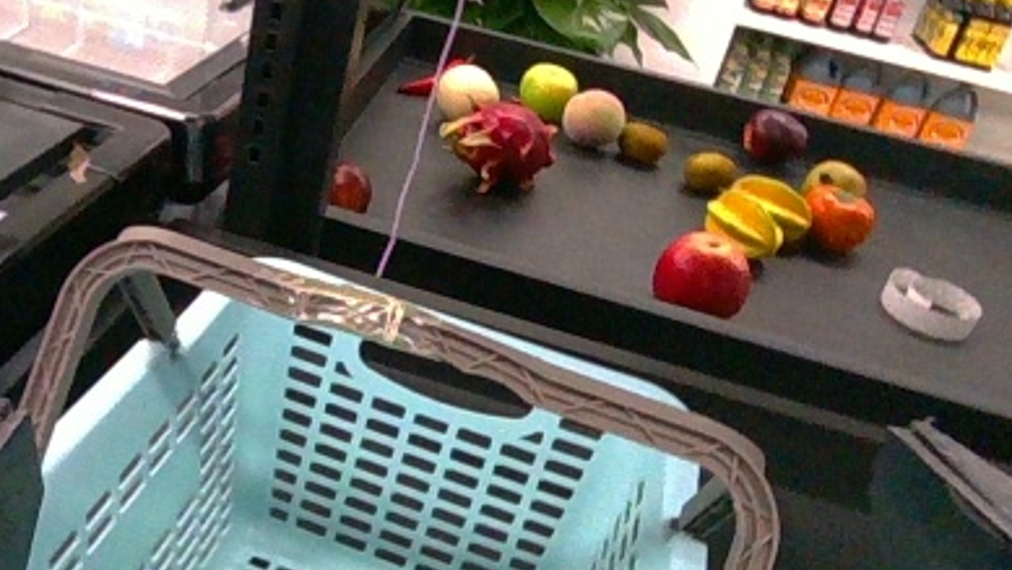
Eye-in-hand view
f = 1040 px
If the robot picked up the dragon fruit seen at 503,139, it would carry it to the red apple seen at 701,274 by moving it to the right in the frame.
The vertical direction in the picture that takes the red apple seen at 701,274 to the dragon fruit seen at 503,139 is up.
